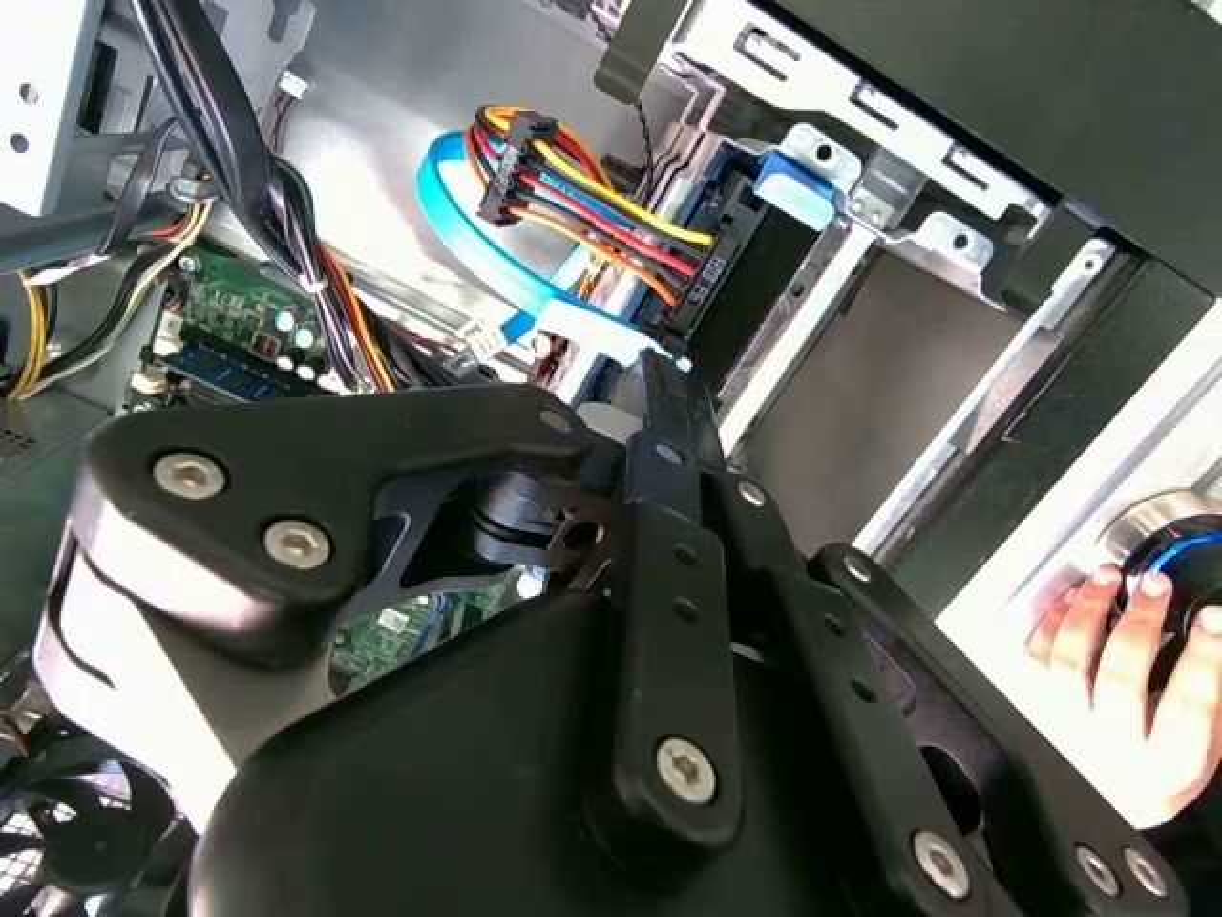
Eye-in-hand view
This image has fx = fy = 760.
the blue plastic latch at pixel (787, 186) len: 0.018 m.
the blue plastic latch at pixel (787, 186) camera range: 0.153 m.
